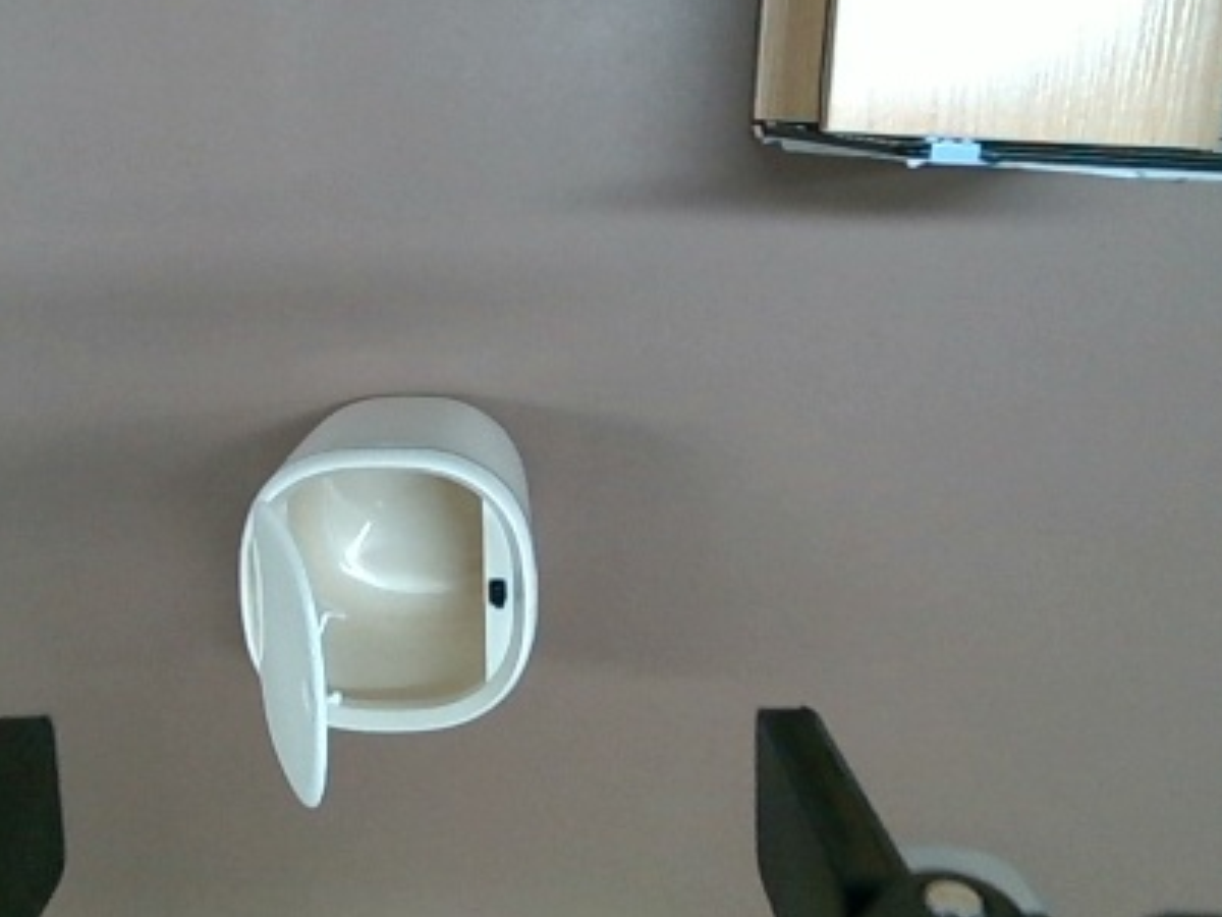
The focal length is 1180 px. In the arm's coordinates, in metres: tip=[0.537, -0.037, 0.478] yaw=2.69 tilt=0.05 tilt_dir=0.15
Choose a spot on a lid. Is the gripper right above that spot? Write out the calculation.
Lid: at (285, 637)
Going straight down, the gripper lands at: (517, 255)
Offset right in the image ≈ -0.102 m
Offset up in the image ≈ -0.150 m
Image right, in the arm's axes = (cos(yaw), sin(yaw)) = (cos(2.69), sin(2.69)) = (-0.900, 0.436)
Image up, in the arm's axes = (-sin(yaw), cos(yaw)) = (-0.436, -0.900)
Move = offset right × image right + offset up × image up = -0.102 × (-0.900, 0.436) + (-0.150) × (-0.436, -0.900) = (0.157, 0.091) m
Target = tip + move = (0.537, -0.037) + (0.157, 0.091) = (0.694, 0.054) m
Distance to move = √(0.157² + 0.091²) = 0.181 m
Lined up (within 0.02 m)? 0.181 ≥ 0.02, so no
